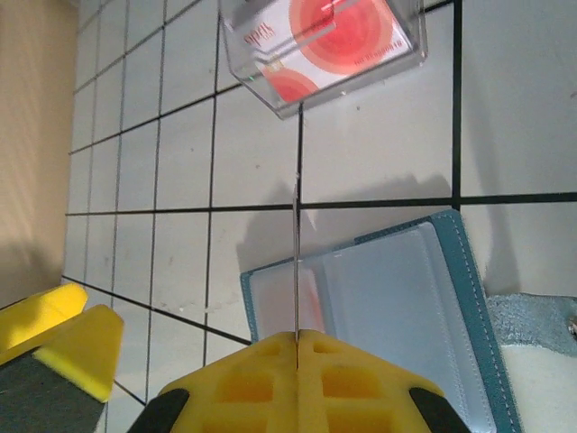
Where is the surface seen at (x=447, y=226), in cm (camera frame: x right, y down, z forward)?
(7.5, 0.3, 16.7)

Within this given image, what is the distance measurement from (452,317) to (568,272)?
4.8cm

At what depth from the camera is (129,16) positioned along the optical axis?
445mm

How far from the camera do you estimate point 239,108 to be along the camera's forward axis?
28.5 cm

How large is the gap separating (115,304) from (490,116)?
42.8 centimetres

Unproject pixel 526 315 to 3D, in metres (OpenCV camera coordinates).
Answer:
(0.097, 0.039, 0.144)

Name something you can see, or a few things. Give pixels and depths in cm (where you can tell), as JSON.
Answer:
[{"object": "holder", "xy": [397, 299], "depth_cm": 17.9}, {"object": "thin card", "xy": [296, 262]}, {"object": "red circle", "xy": [338, 31], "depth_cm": 18.0}]

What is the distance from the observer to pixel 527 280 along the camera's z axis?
14.8 centimetres

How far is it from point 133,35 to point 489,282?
465 millimetres

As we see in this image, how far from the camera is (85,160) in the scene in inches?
20.80

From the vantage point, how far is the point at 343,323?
0.653 feet

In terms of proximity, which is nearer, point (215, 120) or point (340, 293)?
point (340, 293)

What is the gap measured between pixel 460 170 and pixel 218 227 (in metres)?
0.190

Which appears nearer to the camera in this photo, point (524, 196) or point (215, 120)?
point (524, 196)

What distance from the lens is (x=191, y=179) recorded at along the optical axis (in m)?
0.326

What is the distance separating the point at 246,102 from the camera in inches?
10.97

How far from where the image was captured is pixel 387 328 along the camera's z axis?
18.1cm

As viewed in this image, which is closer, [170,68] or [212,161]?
[212,161]
